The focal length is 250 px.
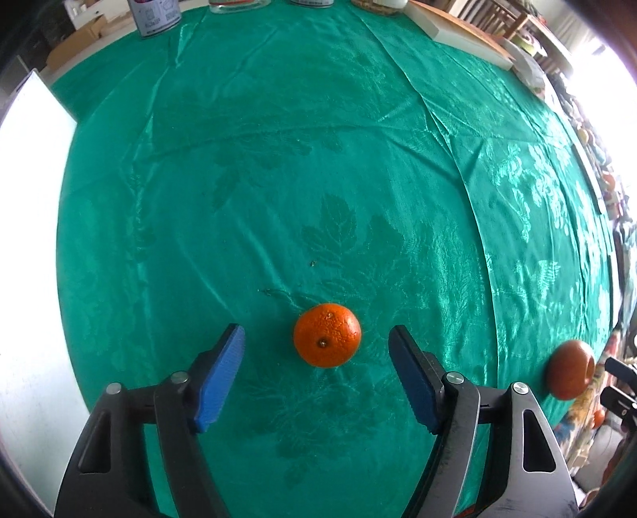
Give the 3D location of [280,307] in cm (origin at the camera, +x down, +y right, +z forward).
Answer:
(2.4, -2.0, 13.5)

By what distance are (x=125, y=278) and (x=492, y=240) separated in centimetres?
27.2

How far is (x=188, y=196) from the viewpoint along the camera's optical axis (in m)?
0.14

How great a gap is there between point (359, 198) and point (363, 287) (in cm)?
5.6

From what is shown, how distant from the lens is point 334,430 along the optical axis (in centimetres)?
12.7

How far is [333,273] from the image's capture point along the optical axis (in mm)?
142

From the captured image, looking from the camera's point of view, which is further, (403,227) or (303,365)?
(403,227)

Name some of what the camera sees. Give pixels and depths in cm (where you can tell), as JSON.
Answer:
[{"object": "apple", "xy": [569, 369]}, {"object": "green tablecloth", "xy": [279, 179], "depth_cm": 14.6}, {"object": "small orange", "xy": [327, 335], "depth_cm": 11.2}]

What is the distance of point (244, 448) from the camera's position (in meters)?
0.12

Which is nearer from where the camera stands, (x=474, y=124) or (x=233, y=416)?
(x=233, y=416)

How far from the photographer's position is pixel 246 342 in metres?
0.13

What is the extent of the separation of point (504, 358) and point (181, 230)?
26.0 cm

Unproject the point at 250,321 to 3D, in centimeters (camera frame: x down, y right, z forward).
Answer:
(3.2, -3.7, 13.1)

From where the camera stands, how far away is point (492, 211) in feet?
0.55

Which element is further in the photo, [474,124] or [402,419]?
[474,124]

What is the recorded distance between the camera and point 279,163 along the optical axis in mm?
148

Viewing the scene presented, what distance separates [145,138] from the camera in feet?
0.45

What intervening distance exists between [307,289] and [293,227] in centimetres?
3.7
